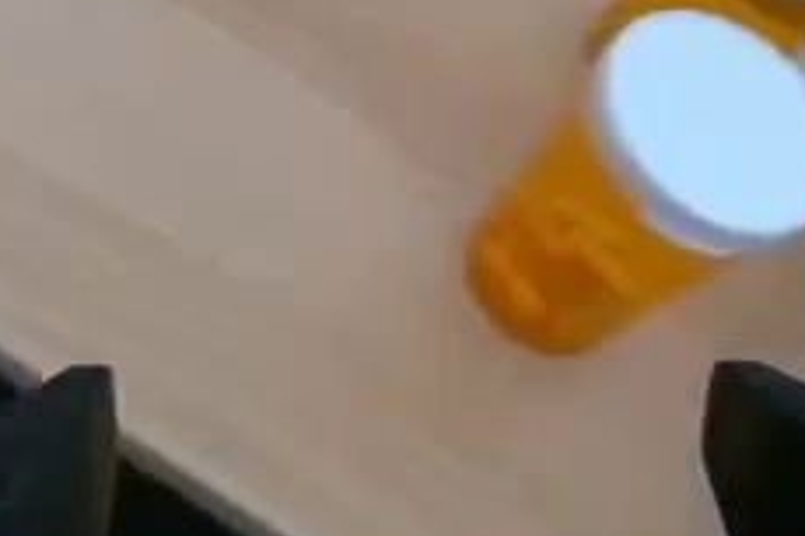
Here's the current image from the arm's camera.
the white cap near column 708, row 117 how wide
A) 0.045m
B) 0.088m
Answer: A)
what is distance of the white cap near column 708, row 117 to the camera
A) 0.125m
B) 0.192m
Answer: B)
